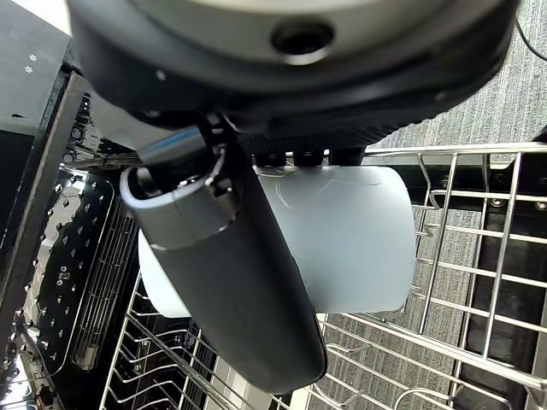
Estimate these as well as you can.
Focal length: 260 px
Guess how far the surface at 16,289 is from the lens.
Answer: 18.3 cm, roughly.
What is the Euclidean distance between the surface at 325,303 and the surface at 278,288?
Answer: They're about 4.7 cm apart.
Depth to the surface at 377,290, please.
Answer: Looks like 10.7 cm.
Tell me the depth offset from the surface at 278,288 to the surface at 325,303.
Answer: 3.9 cm.
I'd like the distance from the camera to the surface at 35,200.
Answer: 18.2 cm.
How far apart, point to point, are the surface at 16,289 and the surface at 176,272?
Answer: 20.6 cm
